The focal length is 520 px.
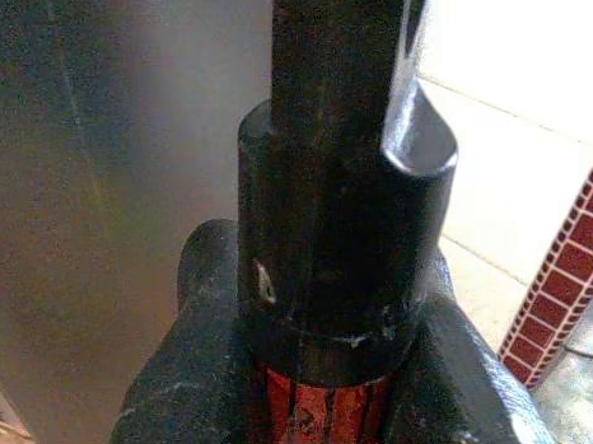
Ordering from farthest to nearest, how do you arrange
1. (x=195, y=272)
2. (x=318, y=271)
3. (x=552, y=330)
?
(x=552, y=330) > (x=195, y=272) > (x=318, y=271)

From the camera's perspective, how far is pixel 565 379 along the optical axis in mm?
939

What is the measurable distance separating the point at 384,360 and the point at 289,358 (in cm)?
1.2

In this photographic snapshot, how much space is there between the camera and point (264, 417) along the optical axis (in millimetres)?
71

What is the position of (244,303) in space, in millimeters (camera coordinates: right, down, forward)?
(-7, 11, 66)

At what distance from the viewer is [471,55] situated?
682 mm

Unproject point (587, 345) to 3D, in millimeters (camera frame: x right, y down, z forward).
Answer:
(561, 239, 998)

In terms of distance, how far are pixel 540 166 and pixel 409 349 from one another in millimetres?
677

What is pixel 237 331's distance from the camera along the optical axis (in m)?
0.069

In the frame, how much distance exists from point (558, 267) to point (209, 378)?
0.741m

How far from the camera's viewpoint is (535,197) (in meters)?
0.693

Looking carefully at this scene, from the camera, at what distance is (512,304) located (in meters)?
0.799

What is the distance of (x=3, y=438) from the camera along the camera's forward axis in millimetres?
790

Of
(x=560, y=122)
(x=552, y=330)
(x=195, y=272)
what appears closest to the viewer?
(x=195, y=272)

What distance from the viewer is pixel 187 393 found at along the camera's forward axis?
58 millimetres

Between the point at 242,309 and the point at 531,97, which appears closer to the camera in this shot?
the point at 242,309

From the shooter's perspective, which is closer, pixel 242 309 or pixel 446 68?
pixel 242 309

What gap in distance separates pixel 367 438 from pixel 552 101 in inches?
25.44

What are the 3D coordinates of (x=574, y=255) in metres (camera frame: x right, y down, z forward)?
(0.362, 0.043, 0.679)

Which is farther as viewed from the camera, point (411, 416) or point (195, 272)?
point (195, 272)

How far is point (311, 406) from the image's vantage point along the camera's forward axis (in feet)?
0.224

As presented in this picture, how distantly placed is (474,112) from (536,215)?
0.162 m
